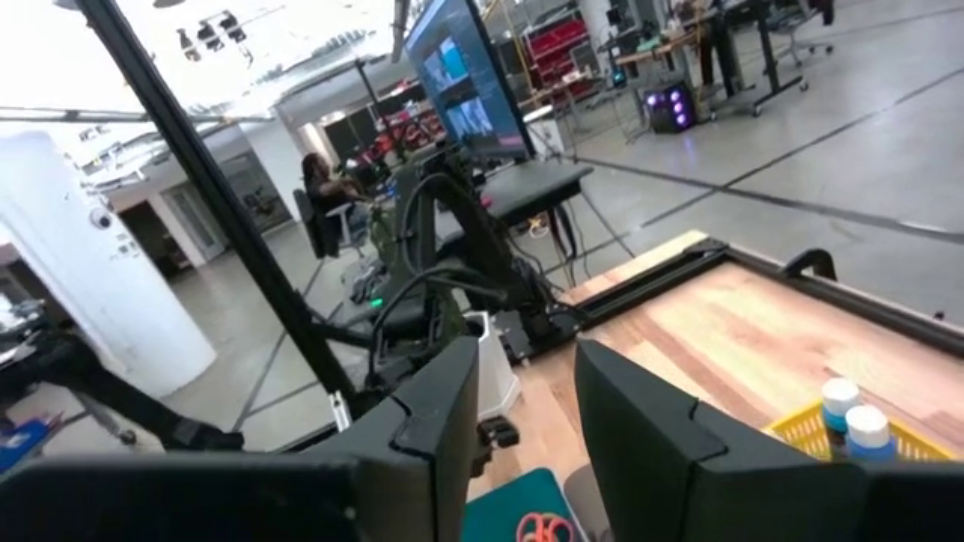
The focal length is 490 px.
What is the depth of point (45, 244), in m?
3.456
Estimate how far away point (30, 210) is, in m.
3.403
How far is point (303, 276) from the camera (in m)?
4.799
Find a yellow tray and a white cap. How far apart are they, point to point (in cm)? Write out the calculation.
Yellow tray: pixel (802, 431), depth: about 48.4 cm
White cap: pixel (868, 426), depth: about 39.5 cm
Offset across the image: about 3.3 cm
Depth offset = 48.4 - 39.5 = 8.9 cm
Total distance = sqrt(offset across the image^2 + depth offset^2) = sqrt(3.3^2 + 8.9^2) = 9.5 cm
